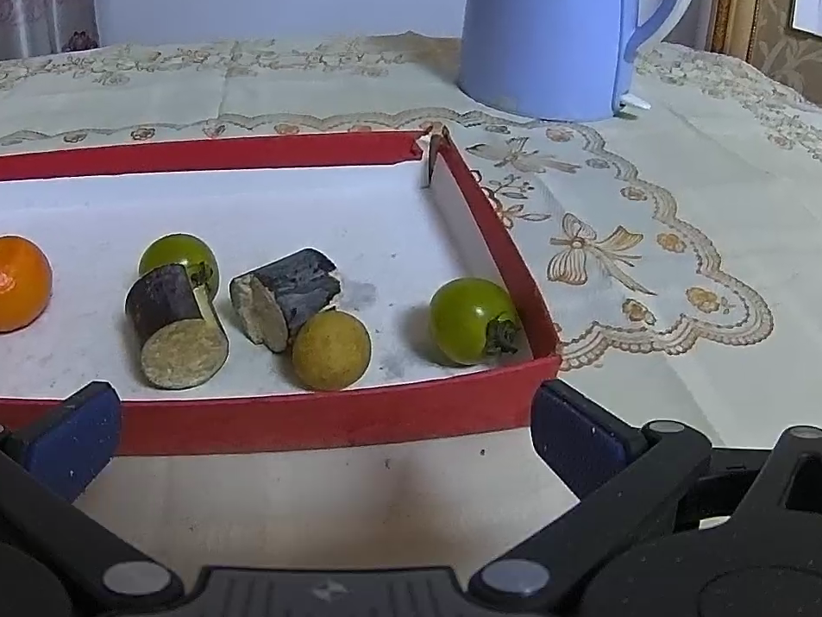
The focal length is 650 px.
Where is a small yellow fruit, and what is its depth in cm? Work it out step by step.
Position in the image: (330, 354)
Opposite edges: (291, 350), (371, 350)
Span in pixels = 371 - 291 = 80 px
Physical span: about 2.8 cm
Depth = focal length * physical span / span in pixels = 650 * 2.8 / 80 = 22.7 cm
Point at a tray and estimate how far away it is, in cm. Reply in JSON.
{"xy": [359, 198], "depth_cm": 35.7}
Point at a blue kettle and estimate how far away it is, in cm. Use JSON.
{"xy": [555, 31], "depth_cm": 46.7}
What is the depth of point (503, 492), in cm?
19.6
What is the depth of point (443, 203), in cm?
34.3
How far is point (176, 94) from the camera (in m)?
0.52
